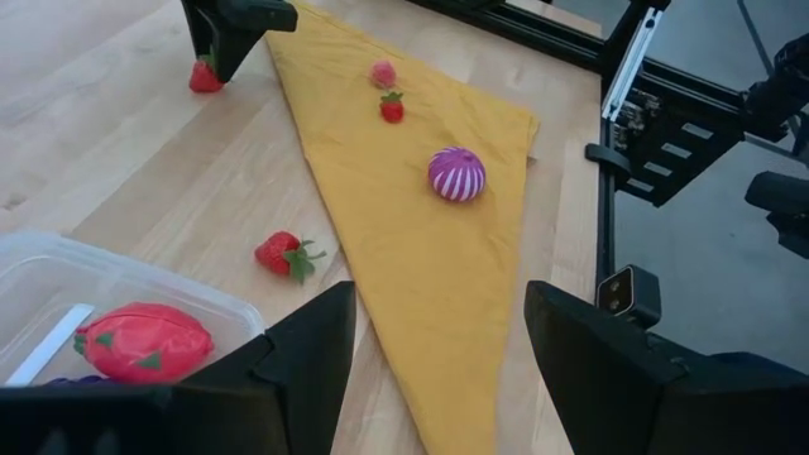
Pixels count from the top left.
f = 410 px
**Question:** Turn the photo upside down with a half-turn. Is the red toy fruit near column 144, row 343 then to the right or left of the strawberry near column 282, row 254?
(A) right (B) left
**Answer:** (A) right

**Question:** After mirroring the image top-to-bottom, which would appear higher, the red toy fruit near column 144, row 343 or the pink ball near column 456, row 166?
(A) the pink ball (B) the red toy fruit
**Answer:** (B) the red toy fruit

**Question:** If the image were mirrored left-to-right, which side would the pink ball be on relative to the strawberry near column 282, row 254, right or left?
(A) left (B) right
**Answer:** (A) left

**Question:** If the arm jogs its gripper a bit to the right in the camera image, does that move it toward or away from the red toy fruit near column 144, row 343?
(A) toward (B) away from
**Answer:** (B) away from

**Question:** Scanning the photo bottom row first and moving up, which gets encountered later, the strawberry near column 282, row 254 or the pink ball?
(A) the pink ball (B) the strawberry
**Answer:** (A) the pink ball

